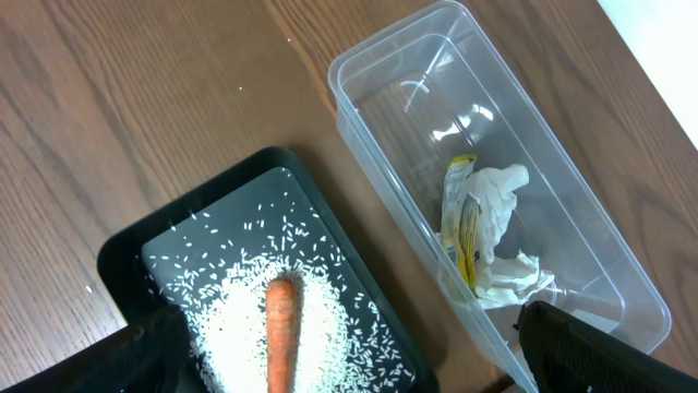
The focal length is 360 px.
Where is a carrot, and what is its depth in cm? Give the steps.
Position in the image: (281, 305)
Edges: (268, 335), (297, 335)
Size in pixels = 297 - 268 = 29 px
True size: about 2.6 cm
Depth = focal length * true size / size in pixels = 360 * 2.6 / 29 = 32.3 cm
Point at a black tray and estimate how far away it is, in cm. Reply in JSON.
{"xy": [124, 268], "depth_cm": 31.4}
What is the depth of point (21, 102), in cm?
33.0
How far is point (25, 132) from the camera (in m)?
0.327
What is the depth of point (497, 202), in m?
0.322
